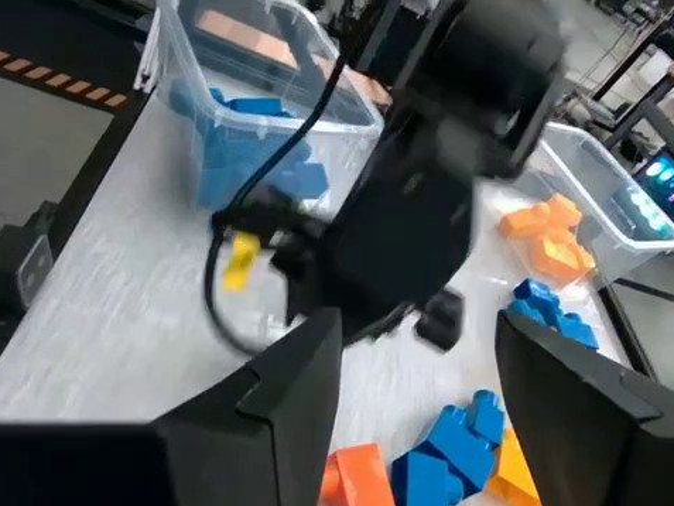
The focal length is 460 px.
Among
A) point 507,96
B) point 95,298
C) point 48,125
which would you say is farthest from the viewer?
point 48,125

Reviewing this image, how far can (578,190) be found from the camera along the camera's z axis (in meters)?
0.584

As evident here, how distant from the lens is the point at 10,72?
1.740m

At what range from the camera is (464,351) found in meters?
0.519

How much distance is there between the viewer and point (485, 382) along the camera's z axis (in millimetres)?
502

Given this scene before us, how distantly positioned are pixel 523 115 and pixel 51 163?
1.681 metres

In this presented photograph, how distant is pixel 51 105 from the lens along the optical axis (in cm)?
172.1

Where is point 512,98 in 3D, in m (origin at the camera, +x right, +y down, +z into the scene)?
(0.090, -0.079, 0.226)

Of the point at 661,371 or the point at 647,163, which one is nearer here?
the point at 661,371

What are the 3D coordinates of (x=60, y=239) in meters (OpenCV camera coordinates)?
(-0.238, -0.012, 0.419)

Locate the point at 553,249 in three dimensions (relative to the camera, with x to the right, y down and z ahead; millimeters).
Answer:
(319, -5, 649)

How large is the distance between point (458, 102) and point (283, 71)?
0.514m

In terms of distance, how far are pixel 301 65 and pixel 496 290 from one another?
0.413 m

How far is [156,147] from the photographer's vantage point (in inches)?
21.17

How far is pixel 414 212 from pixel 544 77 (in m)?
0.099

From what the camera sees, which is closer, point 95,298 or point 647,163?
point 95,298

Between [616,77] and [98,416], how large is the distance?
4.873 metres

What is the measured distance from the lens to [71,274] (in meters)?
0.403

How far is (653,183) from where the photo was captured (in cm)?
303.3

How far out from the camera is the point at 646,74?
3.760 meters

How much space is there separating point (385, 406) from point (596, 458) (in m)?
0.384

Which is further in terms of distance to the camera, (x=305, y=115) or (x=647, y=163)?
(x=647, y=163)

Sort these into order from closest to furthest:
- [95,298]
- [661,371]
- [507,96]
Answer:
[507,96]
[95,298]
[661,371]
